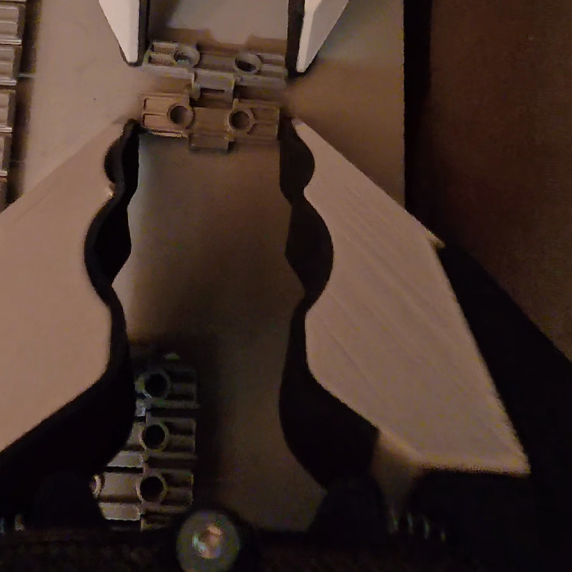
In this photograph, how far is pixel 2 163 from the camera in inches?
5.29

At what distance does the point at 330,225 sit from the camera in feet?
0.330

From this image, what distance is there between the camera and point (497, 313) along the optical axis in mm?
88

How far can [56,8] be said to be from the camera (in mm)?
140

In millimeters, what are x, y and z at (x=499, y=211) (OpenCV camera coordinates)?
(53, -21, 148)

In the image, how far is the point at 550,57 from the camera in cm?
14.0

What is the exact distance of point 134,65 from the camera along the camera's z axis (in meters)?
0.139

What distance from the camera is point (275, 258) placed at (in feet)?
0.500

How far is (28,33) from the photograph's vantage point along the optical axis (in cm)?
14.0

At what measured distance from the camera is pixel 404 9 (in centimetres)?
16.3
